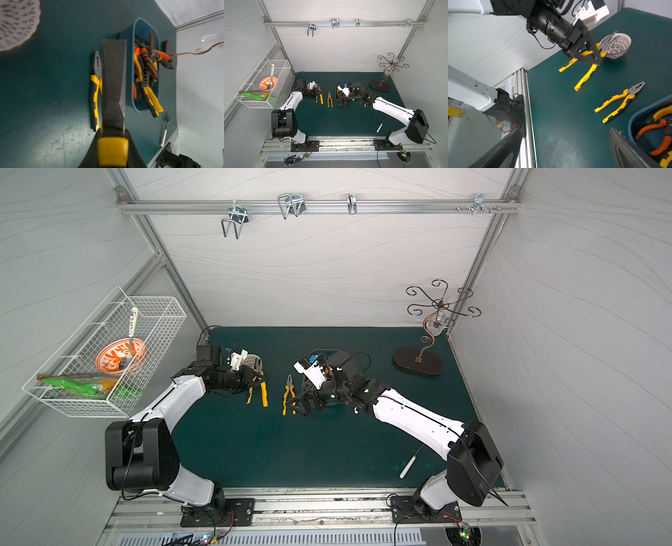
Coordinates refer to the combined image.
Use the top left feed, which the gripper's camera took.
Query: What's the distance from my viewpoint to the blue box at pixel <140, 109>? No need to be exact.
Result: Around 27 centimetres.
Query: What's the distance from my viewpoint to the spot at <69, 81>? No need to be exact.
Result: Around 19 centimetres.
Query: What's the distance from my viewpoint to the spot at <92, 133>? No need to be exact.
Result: Around 23 centimetres.
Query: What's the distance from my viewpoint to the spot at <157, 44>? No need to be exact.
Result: Around 33 centimetres.
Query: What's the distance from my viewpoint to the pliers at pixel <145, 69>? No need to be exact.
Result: Around 29 centimetres.
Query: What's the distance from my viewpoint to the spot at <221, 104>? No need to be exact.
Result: Around 58 centimetres.
